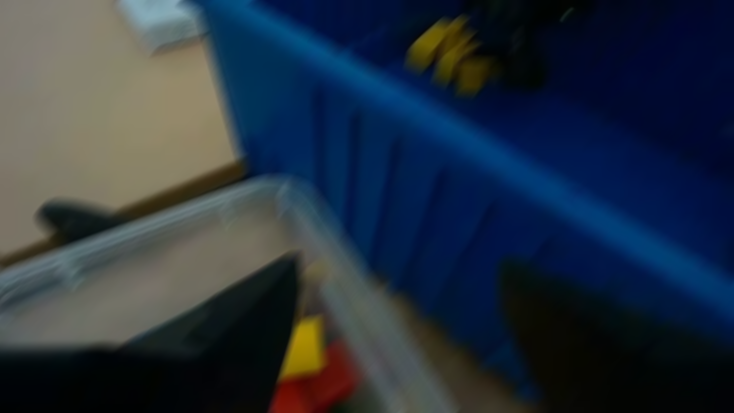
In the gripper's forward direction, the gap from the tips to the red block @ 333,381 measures 0.082 metres.
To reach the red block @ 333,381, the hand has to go left.
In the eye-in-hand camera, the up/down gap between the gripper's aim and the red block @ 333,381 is 0.122 metres down.
